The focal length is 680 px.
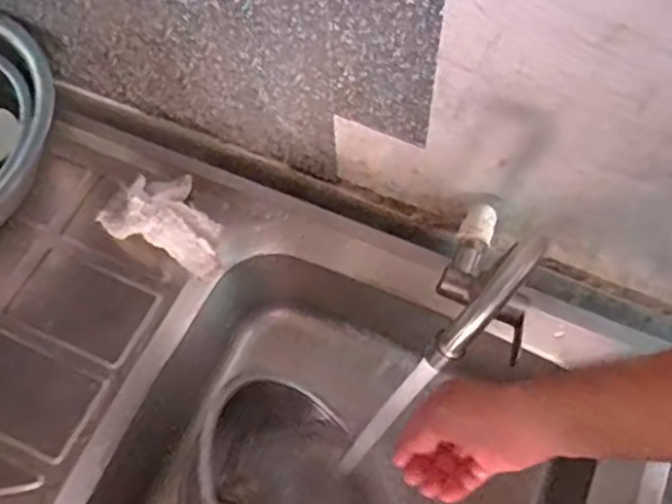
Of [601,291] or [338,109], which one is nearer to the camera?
[338,109]

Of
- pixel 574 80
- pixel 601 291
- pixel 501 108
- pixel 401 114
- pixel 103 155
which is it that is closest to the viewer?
pixel 574 80

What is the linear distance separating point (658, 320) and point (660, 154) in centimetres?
24.8

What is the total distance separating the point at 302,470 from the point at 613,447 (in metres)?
0.293

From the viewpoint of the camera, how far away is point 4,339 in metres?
0.689

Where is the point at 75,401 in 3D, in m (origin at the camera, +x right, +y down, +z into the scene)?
(-0.252, 0.145, 0.661)

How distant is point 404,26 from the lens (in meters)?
0.505

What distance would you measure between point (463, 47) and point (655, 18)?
132 millimetres

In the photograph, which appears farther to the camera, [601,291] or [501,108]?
[601,291]

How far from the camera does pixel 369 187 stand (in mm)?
723

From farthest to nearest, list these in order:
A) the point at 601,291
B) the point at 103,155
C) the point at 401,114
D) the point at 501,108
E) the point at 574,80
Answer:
the point at 103,155, the point at 601,291, the point at 401,114, the point at 501,108, the point at 574,80

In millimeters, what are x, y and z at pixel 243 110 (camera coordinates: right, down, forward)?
(-97, -147, 710)

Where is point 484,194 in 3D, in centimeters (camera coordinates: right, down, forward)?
(13.9, -5.3, 63.8)

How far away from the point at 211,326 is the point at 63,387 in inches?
7.66

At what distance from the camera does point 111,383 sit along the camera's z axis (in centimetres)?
67.4

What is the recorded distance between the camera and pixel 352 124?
2.093ft

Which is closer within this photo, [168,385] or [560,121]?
[560,121]

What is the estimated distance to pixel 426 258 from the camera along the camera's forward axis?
2.335 ft

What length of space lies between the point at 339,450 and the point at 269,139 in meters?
0.329

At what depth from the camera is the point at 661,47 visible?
1.396ft

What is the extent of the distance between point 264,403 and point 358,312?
0.207 meters

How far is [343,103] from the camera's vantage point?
0.616 m

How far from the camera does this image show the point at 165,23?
64.0 centimetres
